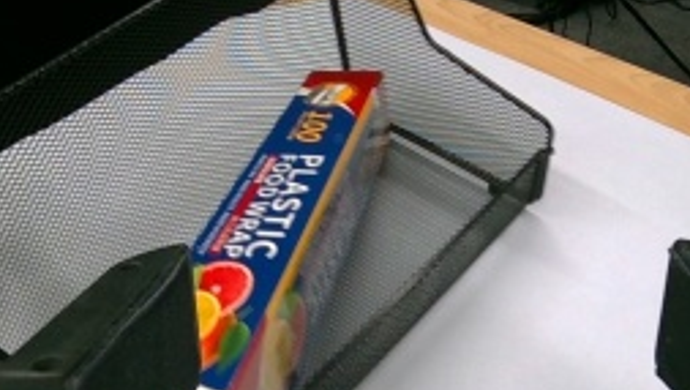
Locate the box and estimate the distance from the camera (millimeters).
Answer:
(279,233), 274 millimeters

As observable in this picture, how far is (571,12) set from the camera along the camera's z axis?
1703 mm

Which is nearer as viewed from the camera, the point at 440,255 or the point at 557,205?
the point at 440,255

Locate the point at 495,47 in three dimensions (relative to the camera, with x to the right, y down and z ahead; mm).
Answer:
(136, -132, 536)

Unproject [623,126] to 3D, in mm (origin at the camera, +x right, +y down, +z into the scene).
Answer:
(205, -50, 428)

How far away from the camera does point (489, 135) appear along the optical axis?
37.3 cm

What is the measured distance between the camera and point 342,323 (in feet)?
1.158

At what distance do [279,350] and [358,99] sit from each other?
0.185 m

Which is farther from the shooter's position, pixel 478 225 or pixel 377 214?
pixel 377 214

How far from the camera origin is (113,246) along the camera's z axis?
43.0cm

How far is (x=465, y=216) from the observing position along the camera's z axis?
1.286ft

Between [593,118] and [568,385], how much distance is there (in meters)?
0.218

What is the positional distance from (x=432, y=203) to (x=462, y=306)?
85mm

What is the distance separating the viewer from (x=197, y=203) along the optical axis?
1.468ft

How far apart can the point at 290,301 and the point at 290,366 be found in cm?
3.0

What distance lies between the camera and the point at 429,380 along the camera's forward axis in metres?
0.319

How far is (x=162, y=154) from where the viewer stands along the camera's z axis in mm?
469

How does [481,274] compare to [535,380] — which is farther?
[481,274]
